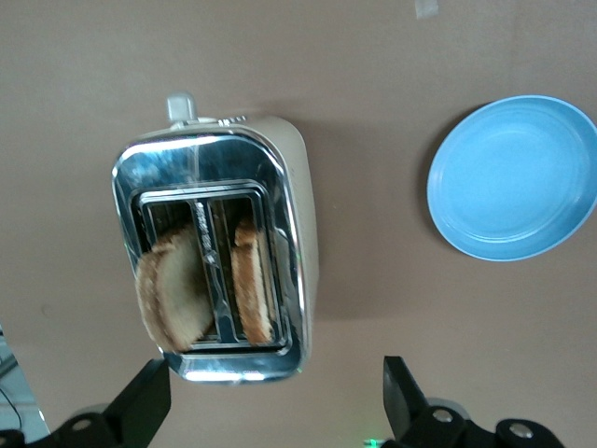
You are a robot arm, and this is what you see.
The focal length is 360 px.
**After giving the photo a quarter turn to the right, is the gripper above or below the toaster?
1. above
2. below**
2.

**If the toaster slid a bit leftward in the camera's view, would the room between it and the gripper become larger or smaller?
1. smaller
2. larger**
2.

